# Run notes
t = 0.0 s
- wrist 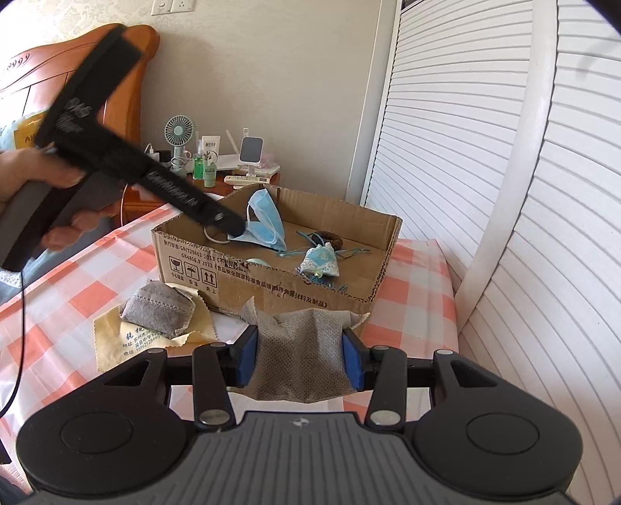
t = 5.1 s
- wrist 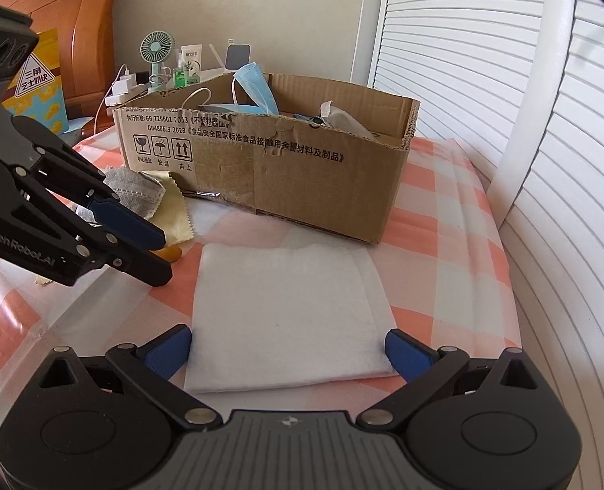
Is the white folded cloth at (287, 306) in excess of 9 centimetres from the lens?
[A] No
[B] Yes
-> B
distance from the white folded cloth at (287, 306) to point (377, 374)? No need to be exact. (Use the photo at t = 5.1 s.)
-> 6 centimetres
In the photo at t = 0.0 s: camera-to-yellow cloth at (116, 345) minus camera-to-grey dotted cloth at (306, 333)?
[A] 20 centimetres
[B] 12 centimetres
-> B
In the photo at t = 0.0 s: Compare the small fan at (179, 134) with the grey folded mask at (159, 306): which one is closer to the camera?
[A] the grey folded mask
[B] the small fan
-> A
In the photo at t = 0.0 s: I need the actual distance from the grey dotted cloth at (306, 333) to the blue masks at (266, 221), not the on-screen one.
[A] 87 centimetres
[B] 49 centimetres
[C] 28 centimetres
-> C
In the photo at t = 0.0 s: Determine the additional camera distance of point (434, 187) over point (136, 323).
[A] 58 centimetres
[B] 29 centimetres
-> B
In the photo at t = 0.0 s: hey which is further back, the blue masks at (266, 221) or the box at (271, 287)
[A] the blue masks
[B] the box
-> A
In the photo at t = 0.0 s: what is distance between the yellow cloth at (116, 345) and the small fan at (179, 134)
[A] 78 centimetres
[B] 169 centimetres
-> A
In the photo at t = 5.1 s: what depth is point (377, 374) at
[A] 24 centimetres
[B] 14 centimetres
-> B
